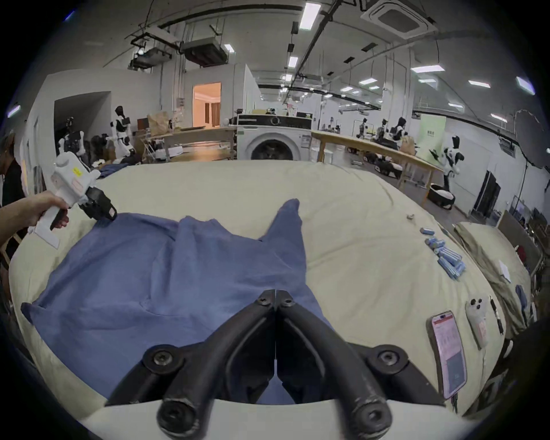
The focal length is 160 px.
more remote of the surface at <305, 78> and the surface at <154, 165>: surface at <305, 78>
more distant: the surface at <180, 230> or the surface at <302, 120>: surface at <302, 120>
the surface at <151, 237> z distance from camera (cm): 26.2
